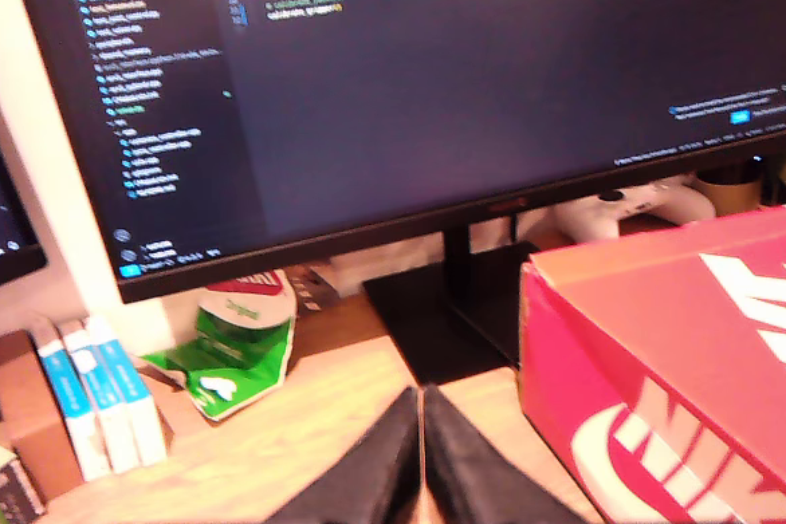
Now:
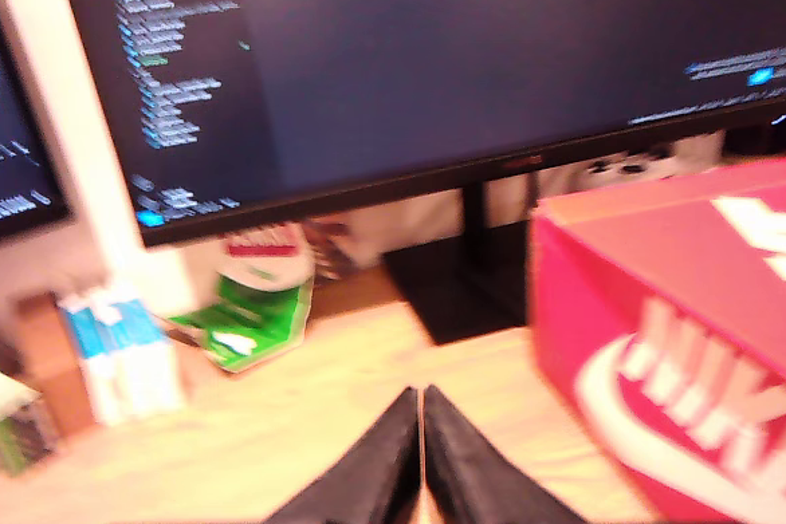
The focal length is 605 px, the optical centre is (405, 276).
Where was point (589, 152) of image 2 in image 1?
[575, 192]
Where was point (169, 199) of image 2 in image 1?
[147, 250]
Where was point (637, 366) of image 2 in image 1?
[633, 437]
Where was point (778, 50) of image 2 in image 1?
[757, 91]
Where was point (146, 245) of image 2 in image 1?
[124, 301]
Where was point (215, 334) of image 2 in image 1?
[196, 378]
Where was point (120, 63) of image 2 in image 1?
[94, 111]
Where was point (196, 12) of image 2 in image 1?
[174, 59]
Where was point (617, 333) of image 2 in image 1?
[610, 399]
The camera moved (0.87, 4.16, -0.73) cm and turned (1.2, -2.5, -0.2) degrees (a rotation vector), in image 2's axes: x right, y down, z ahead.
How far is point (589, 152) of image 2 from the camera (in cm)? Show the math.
Same point in image 1: (575, 192)
Lens distortion: small
With the camera's turn undone = (575, 192) rotated by (-1.2, 2.5, 0.2) degrees = (604, 204)
Disparity in y = 204 - 152 = 52 px
Pixels from centre = 204 - 276 = -72 px
Depth = (focal length × move down - pixels from centre × move ahead) / disparity = (605 × 4.16 - (-72) × (-0.73)) / 52 = (2516.8 - 52.56) / 52 = 2464.24 / 52 = 47.4 cm
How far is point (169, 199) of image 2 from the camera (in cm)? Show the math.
Same point in image 1: (147, 250)
Lens distortion: small
With the camera's turn undone = (147, 250) rotated by (-1.2, 2.5, 0.2) degrees = (178, 262)
Disparity in y = 262 - 199 = 63 px
Pixels from centre = 262 - 276 = -14 px
Depth = (focal length × move down - pixels from centre × move ahead) / disparity = (605 × 4.16 - (-14) × (-0.73)) / 63 = (2516.8 - 10.22) / 63 = 2506.58 / 63 = 39.8 cm
